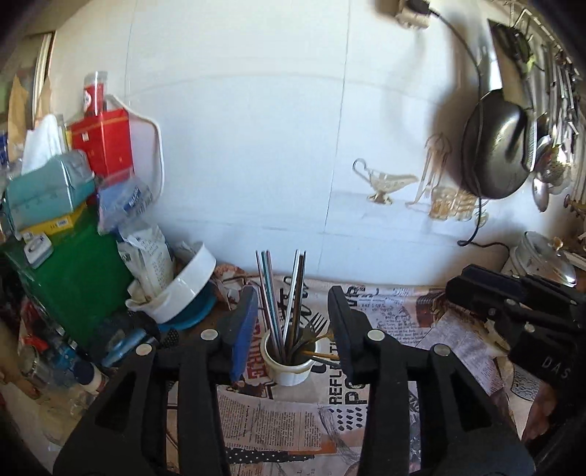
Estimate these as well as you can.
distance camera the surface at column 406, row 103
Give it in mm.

302 mm

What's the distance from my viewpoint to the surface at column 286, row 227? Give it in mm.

454 mm

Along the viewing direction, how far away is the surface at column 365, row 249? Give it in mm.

468 mm

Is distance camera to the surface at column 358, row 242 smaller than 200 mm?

no

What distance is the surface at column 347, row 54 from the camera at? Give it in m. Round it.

0.27 m

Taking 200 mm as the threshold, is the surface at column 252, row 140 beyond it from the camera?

yes

